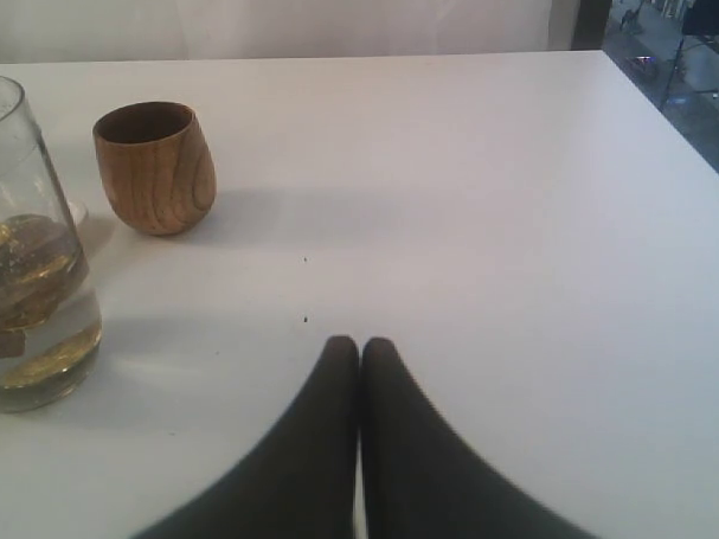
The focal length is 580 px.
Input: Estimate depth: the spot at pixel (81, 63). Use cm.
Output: 73.1 cm.
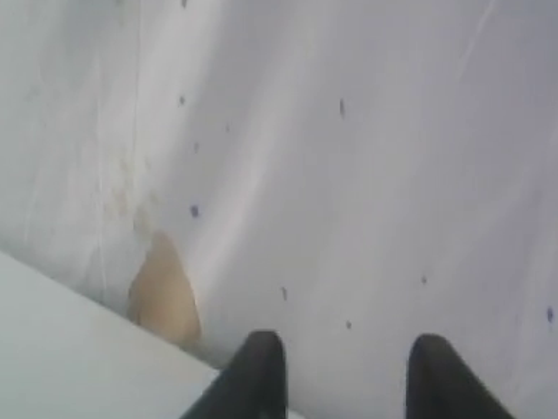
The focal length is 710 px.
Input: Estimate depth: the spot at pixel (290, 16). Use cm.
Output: 59.9 cm.
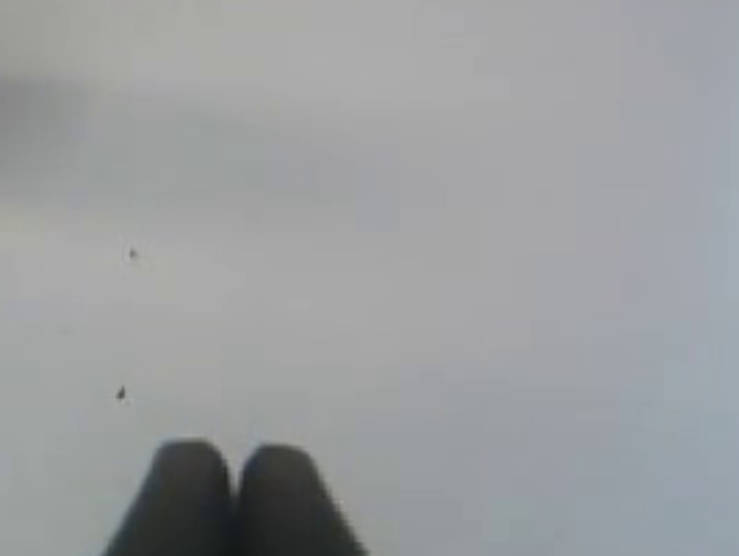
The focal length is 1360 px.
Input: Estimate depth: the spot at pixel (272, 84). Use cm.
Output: 49.0 cm.
